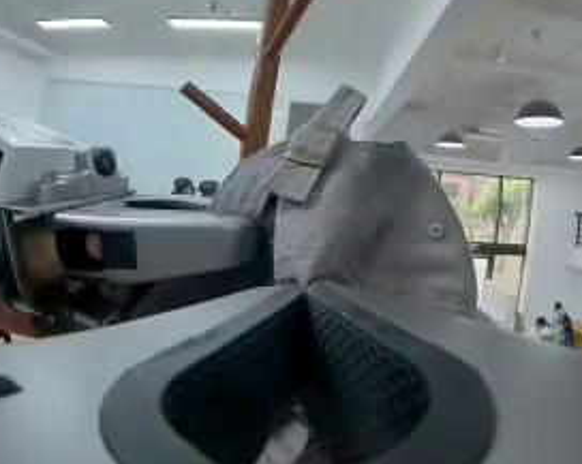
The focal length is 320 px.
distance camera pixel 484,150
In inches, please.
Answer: About 216.0 inches from the camera.
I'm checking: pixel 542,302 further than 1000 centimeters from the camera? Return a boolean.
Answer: false
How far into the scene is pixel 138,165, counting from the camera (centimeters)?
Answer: Close to 427.1 centimeters.
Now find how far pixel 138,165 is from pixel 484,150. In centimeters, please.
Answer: Estimated: 602.6 centimeters.
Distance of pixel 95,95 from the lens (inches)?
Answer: I'd estimate 165.9 inches.
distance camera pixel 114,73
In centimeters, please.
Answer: 416.2 centimeters, roughly.
